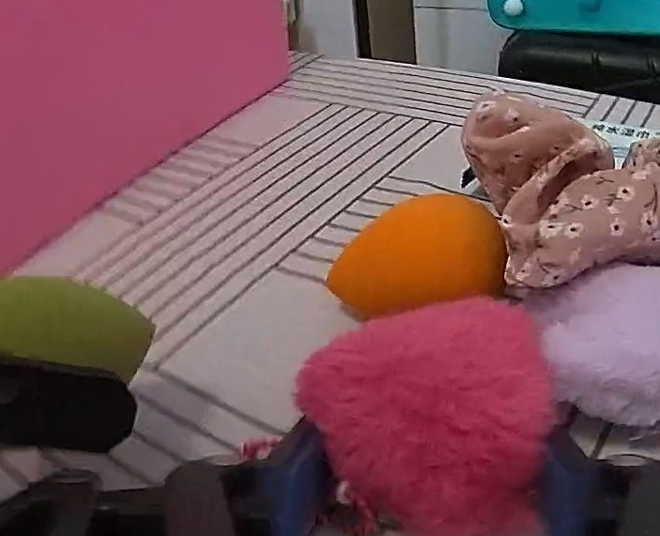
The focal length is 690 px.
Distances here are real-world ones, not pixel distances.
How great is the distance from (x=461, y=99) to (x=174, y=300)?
0.203 metres

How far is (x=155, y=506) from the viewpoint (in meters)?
0.092

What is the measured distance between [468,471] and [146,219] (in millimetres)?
204

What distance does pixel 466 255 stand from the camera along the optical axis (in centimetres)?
19.0

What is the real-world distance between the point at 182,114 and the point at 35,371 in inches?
9.29

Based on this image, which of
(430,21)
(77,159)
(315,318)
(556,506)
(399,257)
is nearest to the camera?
(556,506)

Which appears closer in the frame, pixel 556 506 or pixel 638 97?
pixel 556 506

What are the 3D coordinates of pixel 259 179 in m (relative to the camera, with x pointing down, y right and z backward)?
(-0.039, -0.031, -0.306)

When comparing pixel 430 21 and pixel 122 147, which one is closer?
pixel 122 147

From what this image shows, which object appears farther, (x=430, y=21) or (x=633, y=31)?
(x=430, y=21)

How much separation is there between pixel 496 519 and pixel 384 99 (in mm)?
285

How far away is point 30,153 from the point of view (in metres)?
0.264

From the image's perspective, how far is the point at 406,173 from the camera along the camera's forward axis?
297 mm

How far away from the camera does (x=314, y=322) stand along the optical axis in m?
0.220

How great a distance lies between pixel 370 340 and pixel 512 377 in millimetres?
30

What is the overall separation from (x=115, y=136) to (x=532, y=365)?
0.233 m

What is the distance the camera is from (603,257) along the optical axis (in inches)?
6.59

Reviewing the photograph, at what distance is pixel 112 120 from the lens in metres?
0.300

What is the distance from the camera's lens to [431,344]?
0.445ft

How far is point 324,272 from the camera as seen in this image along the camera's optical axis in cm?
24.1

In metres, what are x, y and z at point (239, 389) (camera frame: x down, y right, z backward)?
(0.034, -0.026, -0.198)

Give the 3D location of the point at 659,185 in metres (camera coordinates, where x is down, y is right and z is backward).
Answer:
(-0.021, 0.083, -0.163)

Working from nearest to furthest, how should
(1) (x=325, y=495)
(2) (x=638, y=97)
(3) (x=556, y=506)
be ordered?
(3) (x=556, y=506)
(1) (x=325, y=495)
(2) (x=638, y=97)
